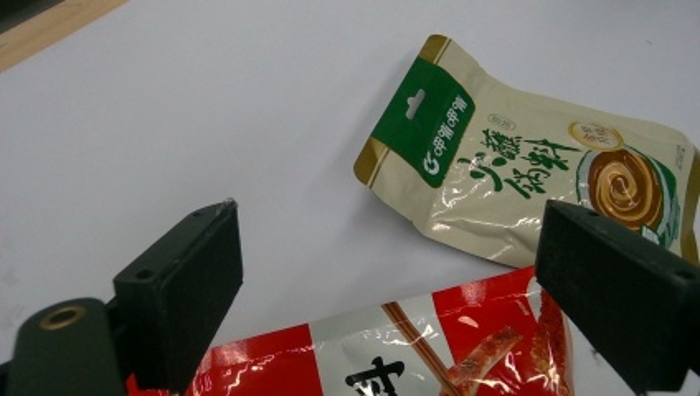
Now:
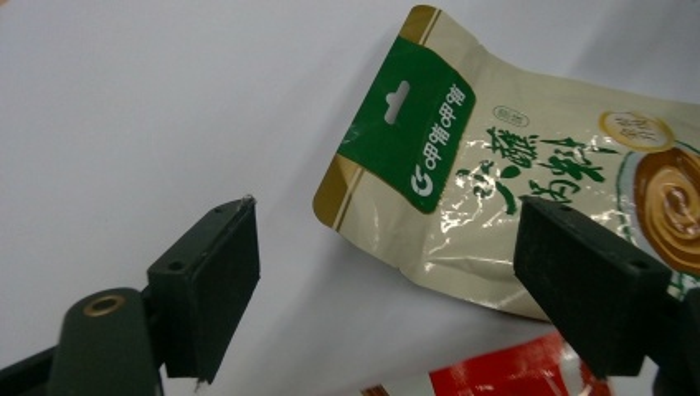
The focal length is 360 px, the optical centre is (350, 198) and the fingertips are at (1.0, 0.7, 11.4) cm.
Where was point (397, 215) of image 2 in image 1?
[412, 185]
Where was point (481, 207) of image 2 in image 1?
[475, 185]
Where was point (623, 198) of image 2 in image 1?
[580, 182]
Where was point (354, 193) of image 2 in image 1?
[382, 165]
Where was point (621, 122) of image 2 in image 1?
[585, 130]
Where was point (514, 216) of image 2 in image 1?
[500, 193]
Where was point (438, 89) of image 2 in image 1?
[446, 98]
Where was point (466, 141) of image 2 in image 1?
[466, 137]
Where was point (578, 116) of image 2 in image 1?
[553, 124]
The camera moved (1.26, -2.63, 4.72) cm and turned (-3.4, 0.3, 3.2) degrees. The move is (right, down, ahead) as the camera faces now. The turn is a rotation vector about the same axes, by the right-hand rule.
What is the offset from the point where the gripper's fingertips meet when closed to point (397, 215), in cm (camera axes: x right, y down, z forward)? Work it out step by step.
Match in image 1: (412, 185)
Lens distortion: small
With the camera's turn undone = (412, 185) rotated by (3.4, -0.3, -3.2) degrees = (409, 160)
Disparity in y = 160 − 215 = -55 px
Pixels from centre = 160 − 198 = -38 px
Depth = (focal length × move down − pixels from centre × move ahead) / disparity = (360 × (-2.63) − (-38) × 4.72) / (-55) = (-946.8 − (-179.36)) / (-55) = -767.44 / (-55) = 14.0 cm
Right of the camera = (x − centre x) × depth / focal length = (397 − 350) × 14.0 / 360 = 1.8 cm
Down from the camera = (y − centre y) × depth / focal length = (215 − 198) × 14.0 / 360 = 0.7 cm
From the fingertips = (right, down, depth) − fingertips = (1.8, 0.7, 14.0) − (1.0, 0.7, 11.4) = (0.8, 0.0, 2.6) cm
Between the fingers? no
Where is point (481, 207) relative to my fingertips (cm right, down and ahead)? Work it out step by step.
Match in image 1: (475, 185)
Lens distortion: small
With the camera's turn undone = (475, 185) rotated by (3.4, -0.3, -3.2) degrees = (472, 157)
Disparity in y = 157 − 207 = -50 px
Pixels from centre = 157 − 198 = -41 px
Depth = (focal length × move down − pixels from centre × move ahead) / disparity = (360 × (-2.63) − (-41) × 4.72) / (-50) = (-946.8 − (-193.52)) / (-50) = -753.28 / (-50) = 15.1 cm
Right of the camera = (x − centre x) × depth / focal length = (481 − 350) × 15.1 / 360 = 5.5 cm
Down from the camera = (y − centre y) × depth / focal length = (207 − 198) × 15.1 / 360 = 0.4 cm
From the fingertips = (right, down, depth) − fingertips = (5.5, 0.4, 15.1) − (1.0, 0.7, 11.4) = (4.5, -0.3, 3.7) cm
Between the fingers? no
